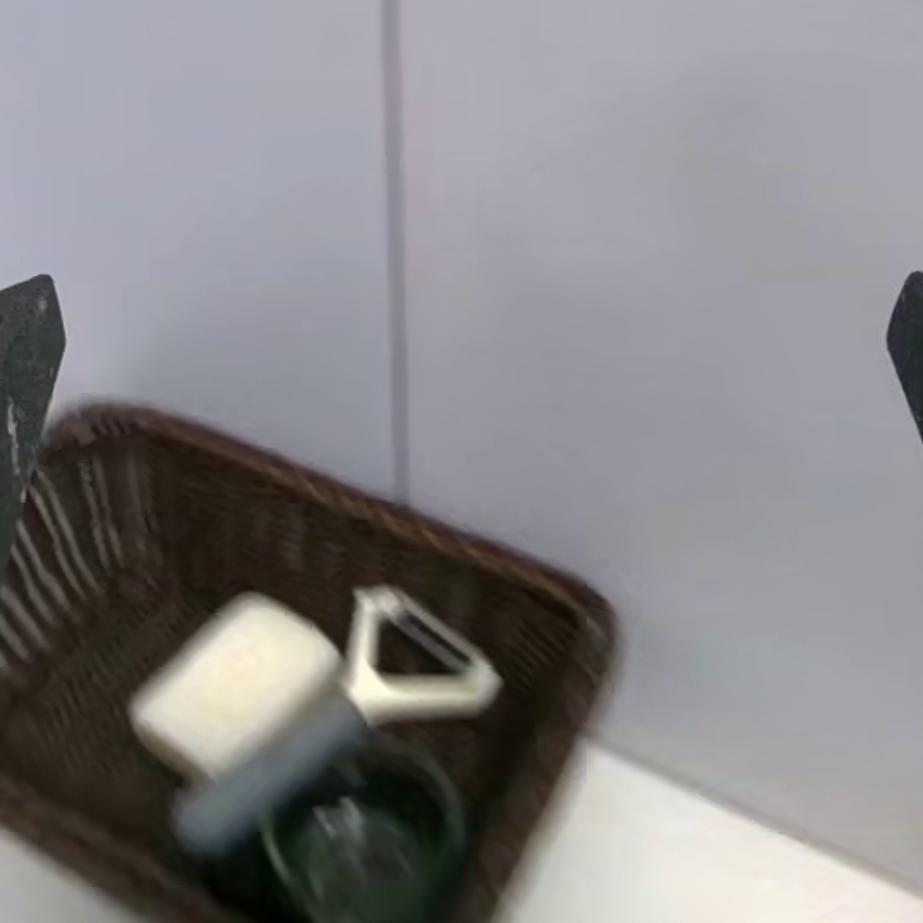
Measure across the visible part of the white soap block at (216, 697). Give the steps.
True span ≈ 9.1 cm
Opposite edges: (153, 751), (307, 622)
Apparent span = sqrt((307 - 153)^2 + (751 - 622)^2) = 201 px
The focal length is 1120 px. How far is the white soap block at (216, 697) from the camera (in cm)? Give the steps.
Depth = focal length * true span / apparent span = 1120 * 9.1 / 201 = 50.7 cm
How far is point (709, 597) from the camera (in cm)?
43.6
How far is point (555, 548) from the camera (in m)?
0.468
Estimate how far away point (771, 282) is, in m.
0.348
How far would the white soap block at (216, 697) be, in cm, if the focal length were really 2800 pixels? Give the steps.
Depth = focal length * true span / apparent span = 2800 * 9.1 / 201 = 126.8 cm
